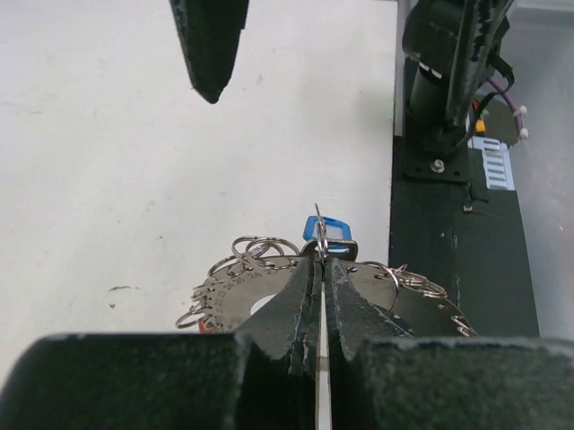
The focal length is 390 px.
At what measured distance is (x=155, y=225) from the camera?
1.271ft

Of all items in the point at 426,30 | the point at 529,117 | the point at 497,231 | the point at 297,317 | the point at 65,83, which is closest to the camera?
the point at 297,317

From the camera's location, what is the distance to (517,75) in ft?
1.559

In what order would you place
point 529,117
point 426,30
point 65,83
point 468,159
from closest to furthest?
point 426,30, point 468,159, point 529,117, point 65,83

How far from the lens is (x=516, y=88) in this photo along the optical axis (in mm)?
464

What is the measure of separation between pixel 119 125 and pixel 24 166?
102 millimetres

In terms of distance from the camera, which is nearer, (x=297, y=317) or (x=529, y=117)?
(x=297, y=317)

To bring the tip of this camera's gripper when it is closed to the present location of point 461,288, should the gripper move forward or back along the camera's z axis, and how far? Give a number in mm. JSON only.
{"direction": "forward", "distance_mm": 182}

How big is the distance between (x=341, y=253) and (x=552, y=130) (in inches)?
15.70

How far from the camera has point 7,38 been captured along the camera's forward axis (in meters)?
0.555

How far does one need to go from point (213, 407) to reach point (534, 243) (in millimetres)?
402

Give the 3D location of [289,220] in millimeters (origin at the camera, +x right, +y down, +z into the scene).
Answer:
(3, 6, 381)

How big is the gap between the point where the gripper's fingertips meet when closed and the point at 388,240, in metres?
0.230

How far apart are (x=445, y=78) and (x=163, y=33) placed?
385mm

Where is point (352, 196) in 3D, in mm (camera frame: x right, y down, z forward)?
(68, -19, 391)

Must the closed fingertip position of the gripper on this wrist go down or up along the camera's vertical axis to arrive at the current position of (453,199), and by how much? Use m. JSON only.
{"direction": "up", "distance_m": 0.036}

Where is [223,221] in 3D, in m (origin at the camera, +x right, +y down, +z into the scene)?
(-0.060, 0.007, 0.385)

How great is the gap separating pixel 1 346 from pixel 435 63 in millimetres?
439

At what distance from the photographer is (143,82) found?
1.624 ft

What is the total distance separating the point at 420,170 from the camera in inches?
15.57

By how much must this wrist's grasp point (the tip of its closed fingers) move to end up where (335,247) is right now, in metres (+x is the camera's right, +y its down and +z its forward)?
(0.007, -0.005, 0.023)

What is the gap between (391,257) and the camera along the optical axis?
353 mm

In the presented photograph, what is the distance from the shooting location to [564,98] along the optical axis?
1.471 feet

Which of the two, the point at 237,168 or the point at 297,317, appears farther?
the point at 237,168

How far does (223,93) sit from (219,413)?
0.478 metres

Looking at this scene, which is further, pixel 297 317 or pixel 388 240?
pixel 388 240

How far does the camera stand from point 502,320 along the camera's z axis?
313 millimetres
